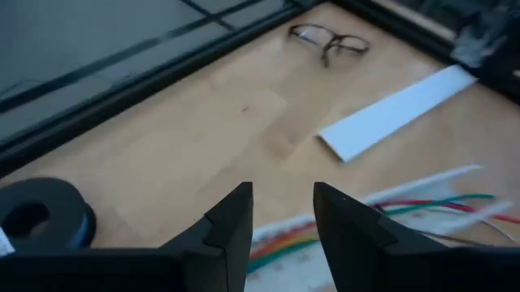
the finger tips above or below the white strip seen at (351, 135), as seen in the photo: below
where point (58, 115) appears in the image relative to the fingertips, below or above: above
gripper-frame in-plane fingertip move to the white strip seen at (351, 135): 10.4 cm to the right and 4.4 cm down
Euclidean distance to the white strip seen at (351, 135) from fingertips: 25.4 cm
